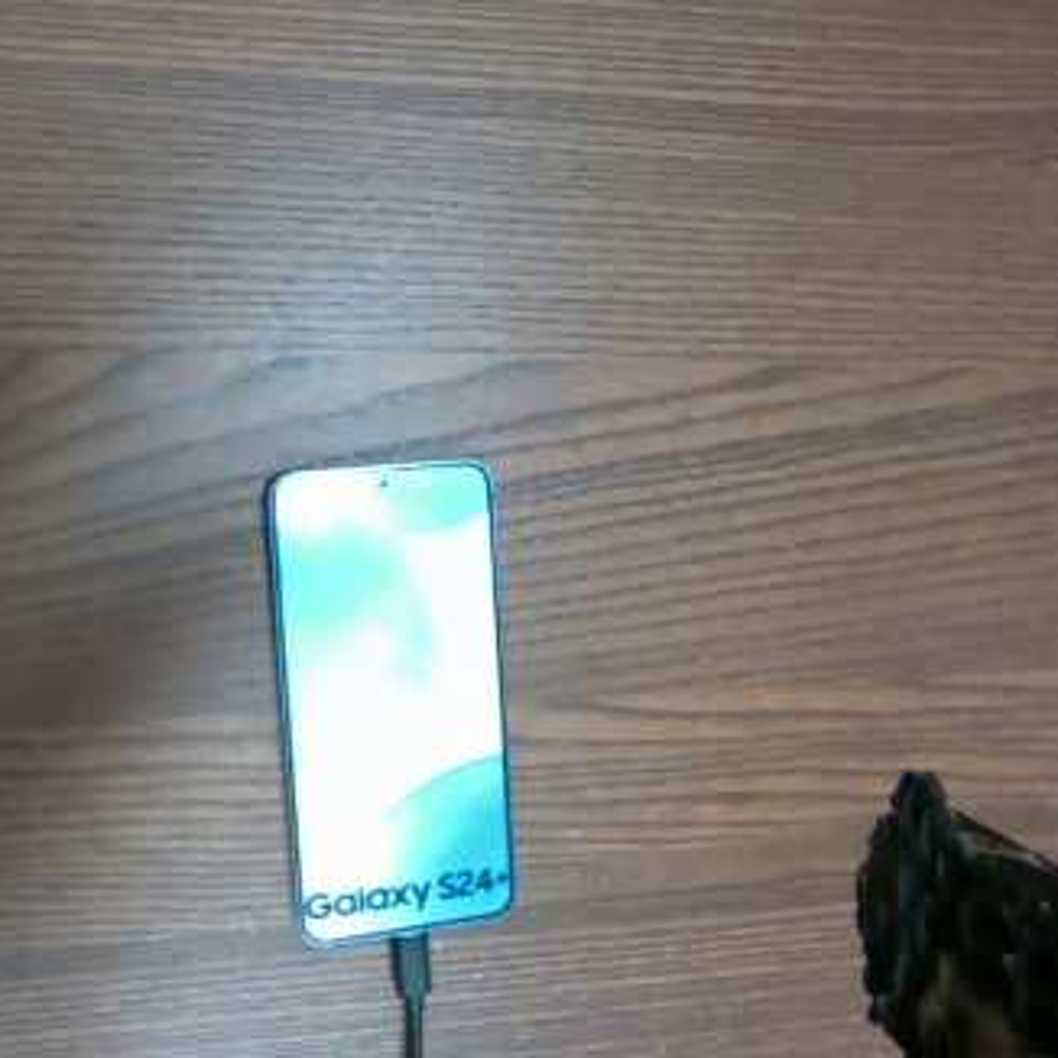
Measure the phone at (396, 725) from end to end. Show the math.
True size ≈ 15.7 cm
Endpoints: (377, 467), (412, 933)
Size in the image = √((412 - 377)² + (933 - 467)²) = 467 px
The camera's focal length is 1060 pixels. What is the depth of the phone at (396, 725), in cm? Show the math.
Distance = focal length · true size / size in the image = 1060 · 15.7 / 467 = 35.6 cm
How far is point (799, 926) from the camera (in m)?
0.398
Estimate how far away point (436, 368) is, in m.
0.359
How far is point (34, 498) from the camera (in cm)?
33.2
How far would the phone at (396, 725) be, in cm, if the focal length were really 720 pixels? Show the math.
Distance = focal length · true size / size in the image = 720 · 15.7 / 467 = 24.2 cm
